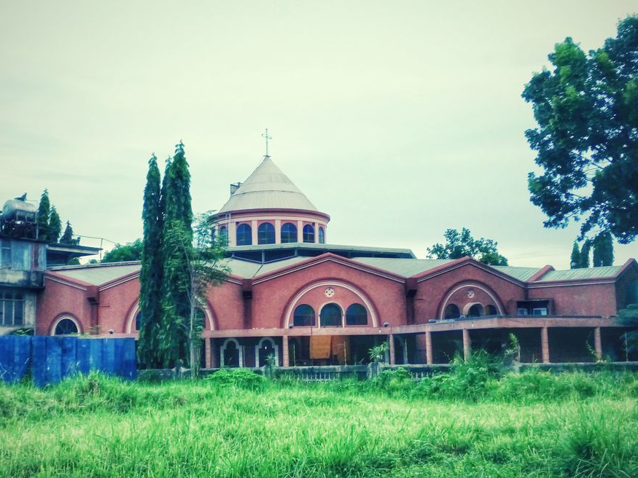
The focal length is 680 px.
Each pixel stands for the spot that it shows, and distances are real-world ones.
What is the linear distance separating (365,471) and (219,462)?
6.23ft

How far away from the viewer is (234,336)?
2859 cm

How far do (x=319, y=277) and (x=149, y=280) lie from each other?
25.2ft

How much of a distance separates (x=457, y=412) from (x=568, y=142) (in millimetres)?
19589

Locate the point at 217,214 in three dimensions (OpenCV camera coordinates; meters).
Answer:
(-5.81, -1.40, 39.04)

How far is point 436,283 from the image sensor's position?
31.8m

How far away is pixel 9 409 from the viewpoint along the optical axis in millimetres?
13296

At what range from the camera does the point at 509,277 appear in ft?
111

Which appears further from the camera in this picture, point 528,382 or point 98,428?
point 528,382

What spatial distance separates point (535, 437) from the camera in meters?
9.85

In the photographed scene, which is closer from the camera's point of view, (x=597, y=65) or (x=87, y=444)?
(x=87, y=444)

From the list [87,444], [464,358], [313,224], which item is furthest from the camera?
[313,224]

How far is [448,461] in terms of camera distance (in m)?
9.10

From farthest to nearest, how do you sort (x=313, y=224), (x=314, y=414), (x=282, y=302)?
(x=313, y=224)
(x=282, y=302)
(x=314, y=414)

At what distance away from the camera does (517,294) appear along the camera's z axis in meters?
34.0

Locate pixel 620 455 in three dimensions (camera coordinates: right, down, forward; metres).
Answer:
(3.60, 2.58, 8.18)

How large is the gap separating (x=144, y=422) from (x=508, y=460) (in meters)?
6.25

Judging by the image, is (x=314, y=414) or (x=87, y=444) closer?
(x=87, y=444)

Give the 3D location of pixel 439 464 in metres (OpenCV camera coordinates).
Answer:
(1.60, 3.01, 9.11)

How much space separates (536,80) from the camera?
31390 mm

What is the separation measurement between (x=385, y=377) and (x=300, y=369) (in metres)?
2.85

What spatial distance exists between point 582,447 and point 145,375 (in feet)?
56.9

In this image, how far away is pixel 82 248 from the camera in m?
37.6
